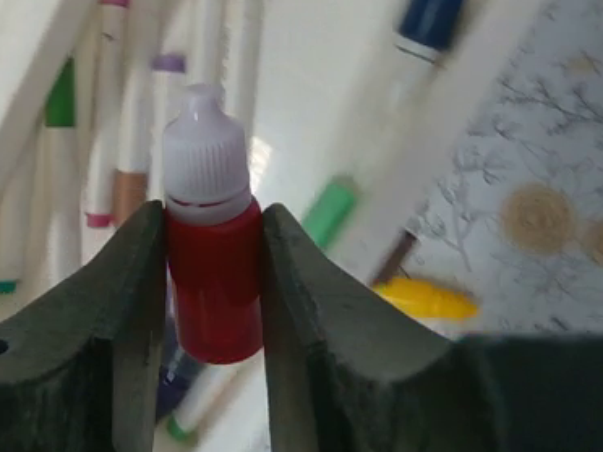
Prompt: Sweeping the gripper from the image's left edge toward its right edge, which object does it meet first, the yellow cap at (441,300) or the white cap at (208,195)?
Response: the white cap

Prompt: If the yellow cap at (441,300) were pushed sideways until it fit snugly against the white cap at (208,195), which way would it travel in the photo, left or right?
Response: left

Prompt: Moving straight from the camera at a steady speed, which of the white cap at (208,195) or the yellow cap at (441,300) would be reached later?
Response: the yellow cap

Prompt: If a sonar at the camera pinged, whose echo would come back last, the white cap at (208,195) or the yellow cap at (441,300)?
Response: the yellow cap

